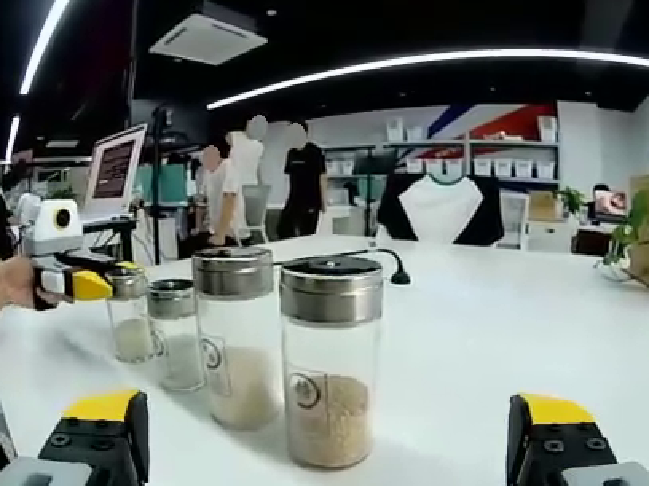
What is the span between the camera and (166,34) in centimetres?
243.9

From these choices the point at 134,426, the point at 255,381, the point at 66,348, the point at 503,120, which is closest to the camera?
the point at 134,426

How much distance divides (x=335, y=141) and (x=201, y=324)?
557.2 cm

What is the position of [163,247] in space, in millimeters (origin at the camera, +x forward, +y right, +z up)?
(2229, -1157, -32)

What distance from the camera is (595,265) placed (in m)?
0.715

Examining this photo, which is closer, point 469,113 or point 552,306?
point 552,306

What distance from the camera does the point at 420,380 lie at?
10.60 inches

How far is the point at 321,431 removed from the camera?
0.162 m

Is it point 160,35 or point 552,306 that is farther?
point 160,35

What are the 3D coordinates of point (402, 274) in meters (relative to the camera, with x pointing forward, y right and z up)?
(0.587, 0.139, -0.057)

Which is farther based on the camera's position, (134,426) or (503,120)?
(503,120)

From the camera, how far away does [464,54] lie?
9.872ft

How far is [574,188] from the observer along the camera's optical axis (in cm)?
367.9

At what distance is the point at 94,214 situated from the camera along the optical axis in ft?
2.621

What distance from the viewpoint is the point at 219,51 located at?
9.882ft

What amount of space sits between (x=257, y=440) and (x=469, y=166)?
497.2 cm

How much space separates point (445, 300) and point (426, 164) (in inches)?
189.53

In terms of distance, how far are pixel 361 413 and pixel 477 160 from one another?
16.386ft

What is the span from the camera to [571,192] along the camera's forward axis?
2394 mm

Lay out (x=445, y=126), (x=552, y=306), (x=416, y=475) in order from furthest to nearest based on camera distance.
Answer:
(x=445, y=126)
(x=552, y=306)
(x=416, y=475)

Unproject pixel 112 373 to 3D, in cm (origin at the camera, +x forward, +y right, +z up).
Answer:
(25.6, -20.1, -12.3)

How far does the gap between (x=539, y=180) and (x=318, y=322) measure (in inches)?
191.41

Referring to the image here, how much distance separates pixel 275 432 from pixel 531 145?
198.73 inches
